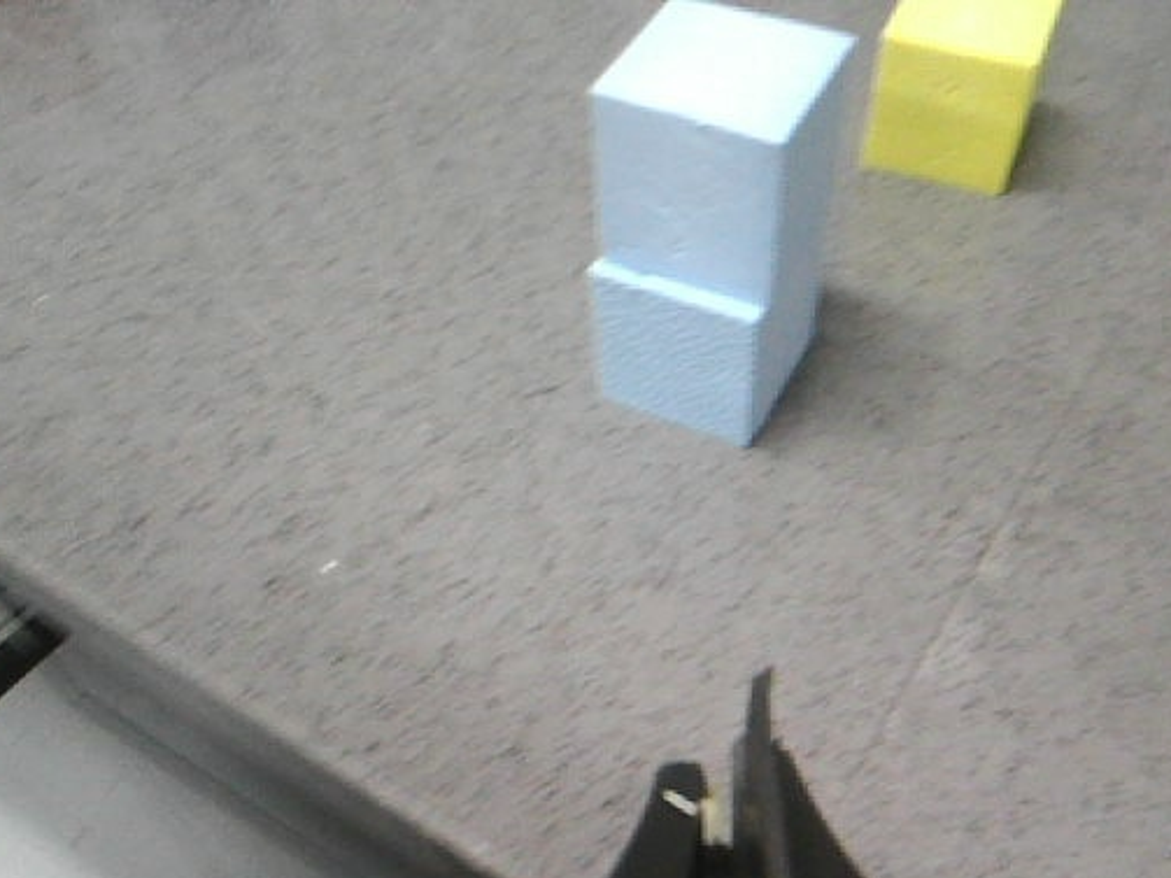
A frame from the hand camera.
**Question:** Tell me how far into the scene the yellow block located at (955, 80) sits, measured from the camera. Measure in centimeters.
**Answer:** 45.8 cm

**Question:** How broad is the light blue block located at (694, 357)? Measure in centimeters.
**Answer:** 6.8 cm

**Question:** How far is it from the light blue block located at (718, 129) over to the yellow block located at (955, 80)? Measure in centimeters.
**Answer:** 18.3 cm

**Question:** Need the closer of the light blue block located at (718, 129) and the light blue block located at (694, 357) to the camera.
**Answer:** the light blue block located at (718, 129)

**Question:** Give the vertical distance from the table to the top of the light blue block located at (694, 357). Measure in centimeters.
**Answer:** 5.9 cm

